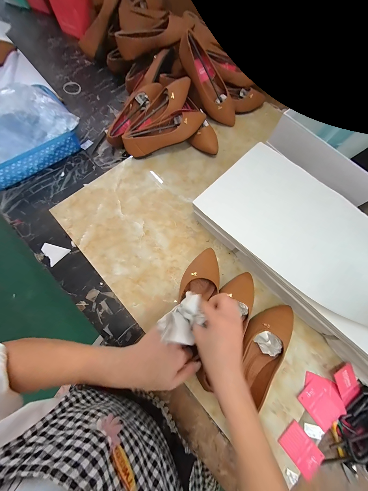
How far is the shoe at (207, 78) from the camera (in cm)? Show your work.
Edges: (185, 30), (231, 126)
Actual size across the view ~ 32.8 cm
Size in the image = sqrt((231 - 185)**2 + (126 - 30)**2) = 106 px
Focal length ~ 170 px
Distance from the camera = focal length * actual size / size in the image = 170 * 32.8 / 106 = 52.6 cm
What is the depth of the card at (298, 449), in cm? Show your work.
Edges: (285, 429), (316, 470)
Actual size across the view ~ 10.0 cm
Size in the image = sqrt((316 - 285)**2 + (470 - 429)**2) = 51 px
Distance from the camera = focal length * actual size / size in the image = 170 * 10.0 / 51 = 33.3 cm
